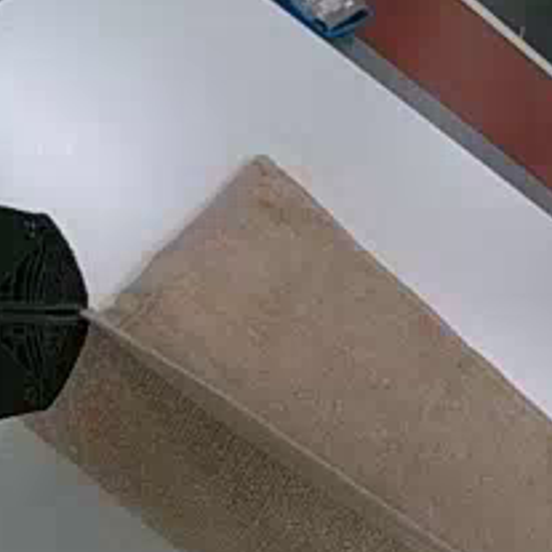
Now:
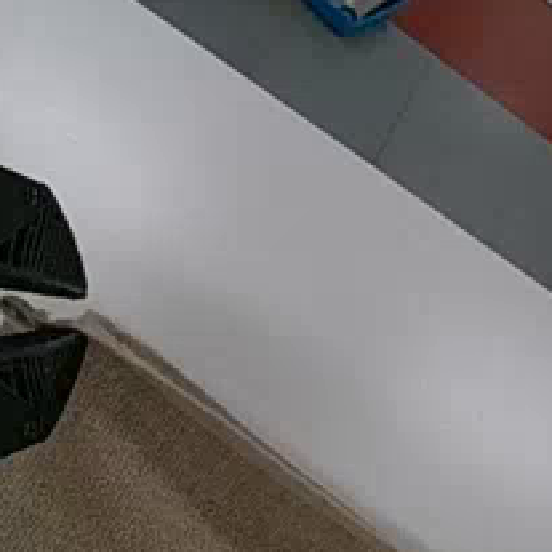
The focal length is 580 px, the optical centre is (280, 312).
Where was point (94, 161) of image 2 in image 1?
[245, 86]
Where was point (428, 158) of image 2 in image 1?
hidden
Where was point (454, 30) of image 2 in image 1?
[411, 46]
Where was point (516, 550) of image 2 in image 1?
[521, 348]
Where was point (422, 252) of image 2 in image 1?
[448, 165]
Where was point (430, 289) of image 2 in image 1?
[455, 189]
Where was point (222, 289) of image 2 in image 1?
[332, 172]
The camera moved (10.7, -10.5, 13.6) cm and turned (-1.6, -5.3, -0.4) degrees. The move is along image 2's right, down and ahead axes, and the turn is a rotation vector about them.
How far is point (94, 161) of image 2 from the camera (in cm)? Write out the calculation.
Same point in image 1: (245, 86)
Lens distortion: small
Without the rotation = (245, 86) rotated by (1.6, 5.3, 0.4) degrees = (300, 67)
Parallax in x = 300 - 94 = 206 px
Pixels from centre = 300 - 280 = 20 px
Depth = (focal length * move right - pixels from centre * move ahead) / parallax = (580 * 10.7 - 20 * 13.6) / 206 = (6206 - 272) / 206 = 5934 / 206 = 28.8 cm
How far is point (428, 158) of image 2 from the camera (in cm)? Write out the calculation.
Same point in image 1: hidden, so can't triangulate
Depth by eye ~ 168.1 cm
